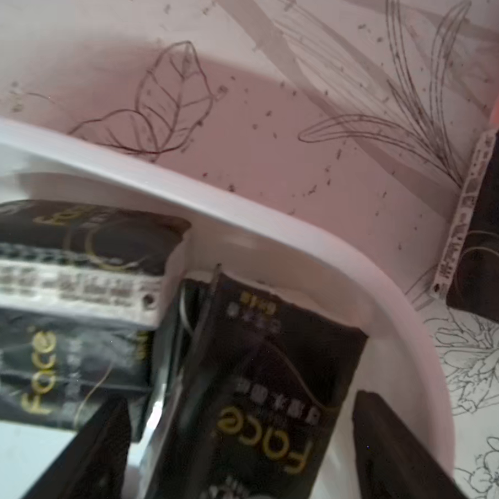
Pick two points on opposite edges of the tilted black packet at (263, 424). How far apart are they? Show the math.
Actual size ≈ 4.2 cm
Edge pixels: (178, 393), (326, 448)
Apparent size = √((326 - 178)² + (448 - 393)²) = 158 px
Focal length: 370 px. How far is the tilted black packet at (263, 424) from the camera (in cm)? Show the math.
Depth = focal length · actual size / apparent size = 370 · 4.2 / 158 = 9.8 cm
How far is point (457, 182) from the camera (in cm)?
15.0
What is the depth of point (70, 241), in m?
0.10
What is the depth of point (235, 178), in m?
0.15
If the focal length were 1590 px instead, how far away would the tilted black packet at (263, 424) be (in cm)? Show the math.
Depth = focal length · actual size / apparent size = 1590 · 4.2 / 158 = 42.3 cm
